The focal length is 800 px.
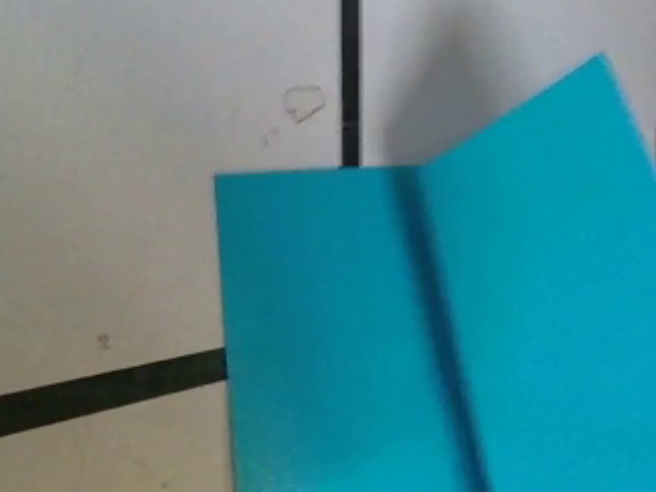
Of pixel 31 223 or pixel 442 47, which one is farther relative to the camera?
pixel 442 47

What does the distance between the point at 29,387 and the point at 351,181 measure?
1.89 inches

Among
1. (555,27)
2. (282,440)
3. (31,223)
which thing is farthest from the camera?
(555,27)

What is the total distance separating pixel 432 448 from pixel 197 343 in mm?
47

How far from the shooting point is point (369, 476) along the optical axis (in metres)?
0.112

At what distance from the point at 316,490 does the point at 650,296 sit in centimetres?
5.4

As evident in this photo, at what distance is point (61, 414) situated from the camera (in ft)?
0.265

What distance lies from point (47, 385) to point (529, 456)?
0.076m

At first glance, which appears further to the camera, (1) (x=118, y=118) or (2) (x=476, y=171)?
(2) (x=476, y=171)

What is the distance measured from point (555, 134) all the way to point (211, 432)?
0.195 ft

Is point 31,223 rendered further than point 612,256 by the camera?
No

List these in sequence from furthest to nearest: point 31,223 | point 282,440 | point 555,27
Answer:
point 555,27 → point 282,440 → point 31,223

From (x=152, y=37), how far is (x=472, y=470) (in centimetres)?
8.3

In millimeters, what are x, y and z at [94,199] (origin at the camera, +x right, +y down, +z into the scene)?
(-23, -4, 82)

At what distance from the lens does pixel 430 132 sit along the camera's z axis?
0.118 meters

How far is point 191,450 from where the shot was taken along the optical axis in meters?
0.092

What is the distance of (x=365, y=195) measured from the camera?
0.109 meters

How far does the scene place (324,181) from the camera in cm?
10.4

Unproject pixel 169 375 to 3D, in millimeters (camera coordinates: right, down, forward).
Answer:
(-17, 14, 89)

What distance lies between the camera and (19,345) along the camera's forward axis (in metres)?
0.077

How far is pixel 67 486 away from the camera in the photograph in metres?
0.081

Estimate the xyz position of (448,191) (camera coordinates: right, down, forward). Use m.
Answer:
(0.017, -0.008, 0.115)

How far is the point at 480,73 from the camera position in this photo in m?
0.126
